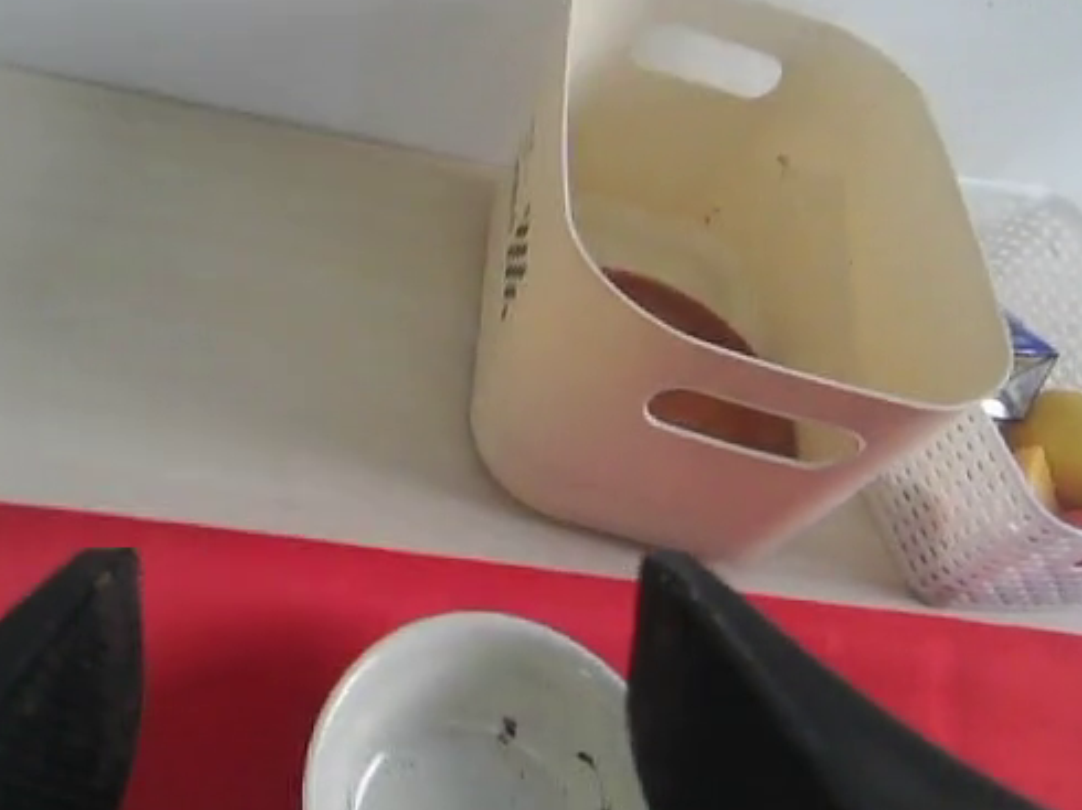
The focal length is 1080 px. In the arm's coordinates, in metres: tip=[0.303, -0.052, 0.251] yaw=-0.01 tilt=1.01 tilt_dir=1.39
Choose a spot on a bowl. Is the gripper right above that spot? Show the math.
Bowl: at (469, 769)
Going straight down, the gripper lands: below the image
Error right in the image ≈ 0.101 m
Error up in the image ≈ 0.061 m
Image right, in the arm's axes = (cos(yaw), sin(yaw)) = (cos(-0.01), sin(-0.01)) = (1.000, -0.010)
Image up, in the arm's axes = (-sin(yaw), cos(yaw)) = (0.010, 1.000)
Move = error right × image right + error up × image up = 0.101 × (1.000, -0.010) + 0.061 × (0.010, 1.000) = (0.102, 0.060) m
New position = tip + move = (0.303, -0.052) + (0.102, 0.060) = (0.405, 0.008) m
Length of the move = √(0.102² + 0.060²) = 0.118 m
Lined up (within 0.02 m)? 0.118 ≥ 0.02, so no
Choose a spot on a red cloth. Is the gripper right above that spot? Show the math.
Red cloth: at (252, 619)
Going straight down, the gripper lands: below the image
Error right in the image ≈ 0.018 m
Error up in the image ≈ 0.103 m
Image right, in the arm's axes = (cos(yaw), sin(yaw)) = (cos(-0.01), sin(-0.01)) = (1.000, -0.010)
Image up, in the arm's axes = (-sin(yaw), cos(yaw)) = (0.010, 1.000)
Move = error right × image right + error up × image up = 0.018 × (1.000, -0.010) + 0.103 × (0.010, 1.000) = (0.019, 0.103) m
New position = tip + move = (0.303, -0.052) + (0.019, 0.103) = (0.322, 0.051) m
Length of the move = √(0.019² + 0.103²) = 0.105 m
Lined up (within 0.02 m)? 0.105 ≥ 0.02, so no
